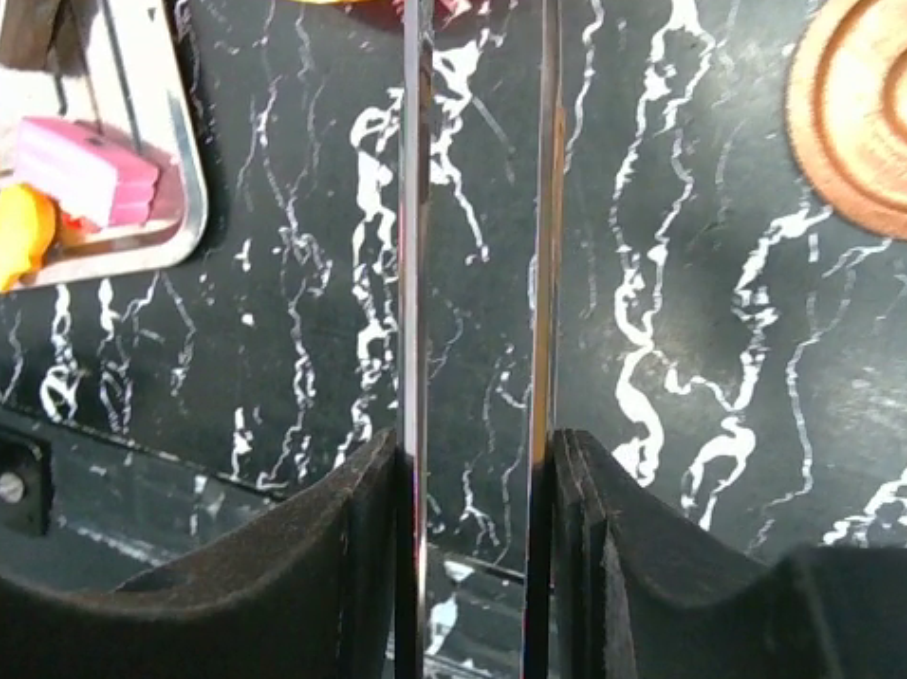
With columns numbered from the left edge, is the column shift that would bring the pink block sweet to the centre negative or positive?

Positive

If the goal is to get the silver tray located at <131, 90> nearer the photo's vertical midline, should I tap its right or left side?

Left

